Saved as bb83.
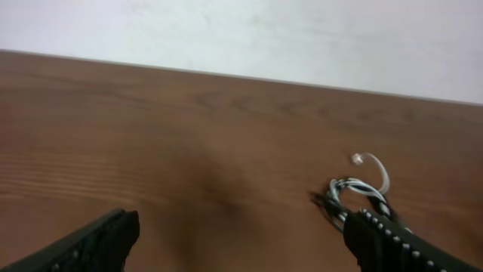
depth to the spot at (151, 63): 0.58 m.
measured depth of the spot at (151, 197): 0.38 m.
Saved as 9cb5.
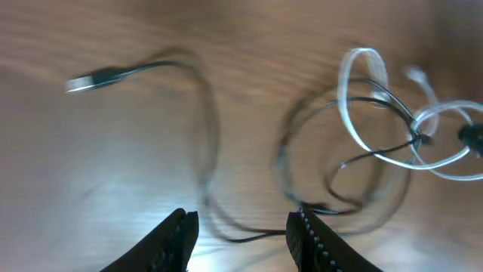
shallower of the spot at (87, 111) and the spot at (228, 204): The spot at (87, 111).
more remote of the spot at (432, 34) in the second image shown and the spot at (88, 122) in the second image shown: The spot at (432, 34) in the second image shown.
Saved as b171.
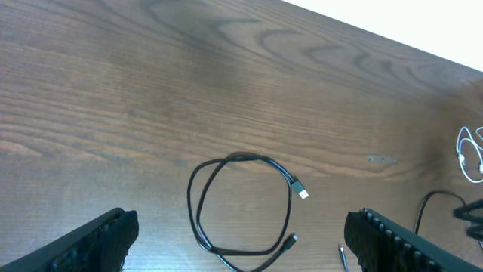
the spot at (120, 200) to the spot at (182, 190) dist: 0.08 m.
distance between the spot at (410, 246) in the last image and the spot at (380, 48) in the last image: 0.64 m.
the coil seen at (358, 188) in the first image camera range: 0.44 m.
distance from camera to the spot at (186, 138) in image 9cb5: 0.27 m.
